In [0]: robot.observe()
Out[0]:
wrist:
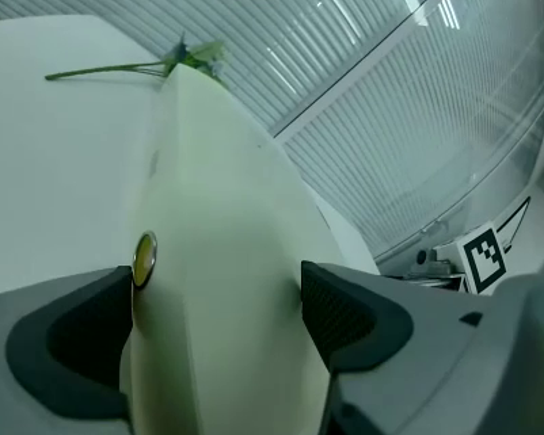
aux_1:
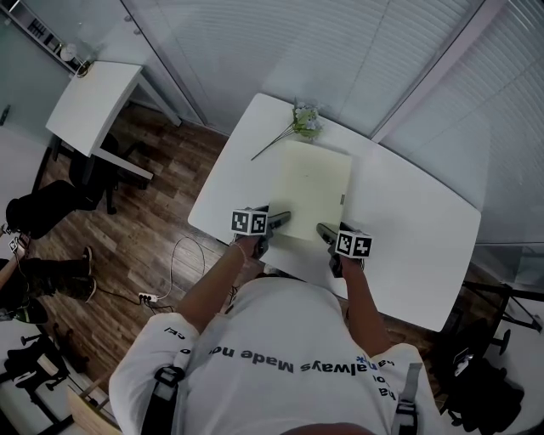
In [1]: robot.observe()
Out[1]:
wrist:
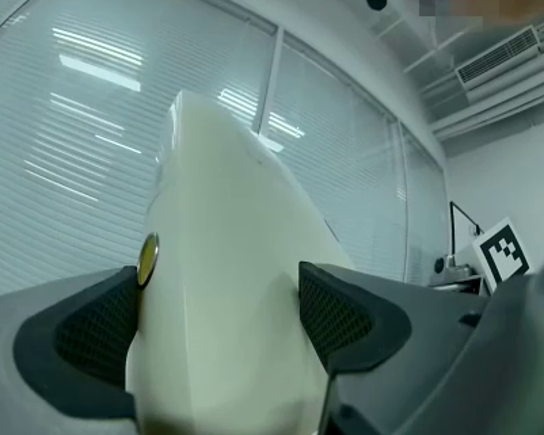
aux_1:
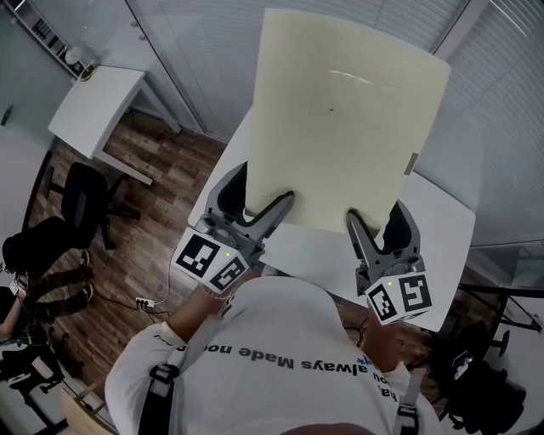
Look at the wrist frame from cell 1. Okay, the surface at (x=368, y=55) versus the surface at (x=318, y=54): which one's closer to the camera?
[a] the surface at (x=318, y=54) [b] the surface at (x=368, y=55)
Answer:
a
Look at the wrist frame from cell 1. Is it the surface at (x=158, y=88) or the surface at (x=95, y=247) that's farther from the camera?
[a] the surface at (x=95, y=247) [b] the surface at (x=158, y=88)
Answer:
b
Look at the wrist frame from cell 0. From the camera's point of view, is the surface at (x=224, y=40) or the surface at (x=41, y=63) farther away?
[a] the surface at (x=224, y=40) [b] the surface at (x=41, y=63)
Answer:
a
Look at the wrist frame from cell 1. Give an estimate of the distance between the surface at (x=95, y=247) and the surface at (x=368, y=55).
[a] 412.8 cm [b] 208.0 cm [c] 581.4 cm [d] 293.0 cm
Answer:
b
